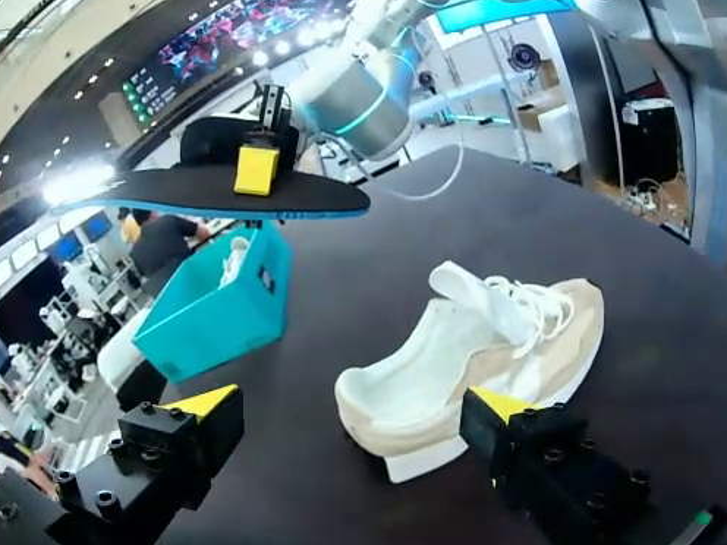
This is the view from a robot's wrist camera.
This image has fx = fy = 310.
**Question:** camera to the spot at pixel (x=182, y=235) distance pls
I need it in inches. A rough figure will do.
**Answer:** 69 inches

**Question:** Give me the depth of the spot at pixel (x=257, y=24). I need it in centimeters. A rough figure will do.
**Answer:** 440 centimeters

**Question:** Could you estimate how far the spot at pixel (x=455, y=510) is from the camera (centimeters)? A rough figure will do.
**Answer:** 20 centimeters

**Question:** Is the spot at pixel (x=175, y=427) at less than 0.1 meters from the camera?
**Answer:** yes

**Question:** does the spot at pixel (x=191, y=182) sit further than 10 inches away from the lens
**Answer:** no

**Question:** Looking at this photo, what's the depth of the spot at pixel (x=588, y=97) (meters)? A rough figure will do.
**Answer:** 1.31 meters

